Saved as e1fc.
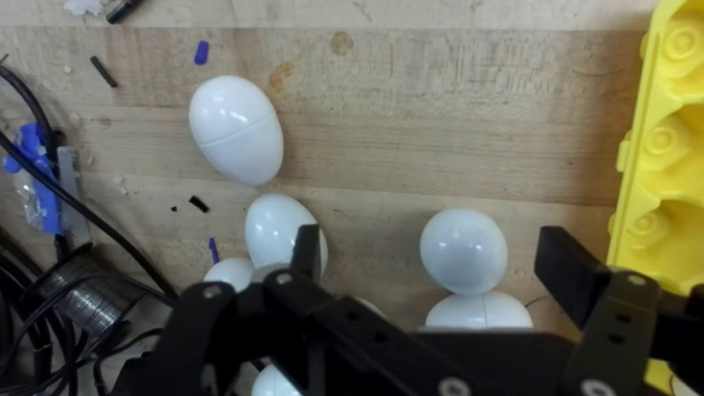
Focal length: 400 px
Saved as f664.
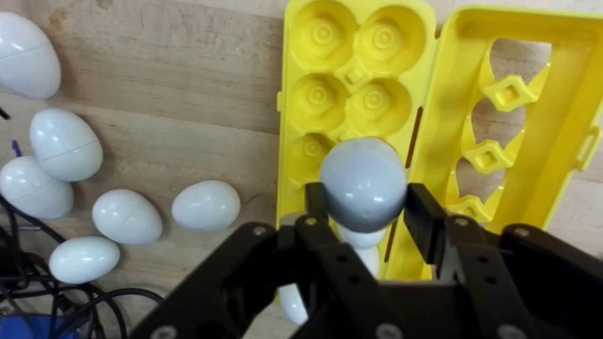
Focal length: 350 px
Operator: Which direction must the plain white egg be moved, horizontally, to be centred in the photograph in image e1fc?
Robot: left
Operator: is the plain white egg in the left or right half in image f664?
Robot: left
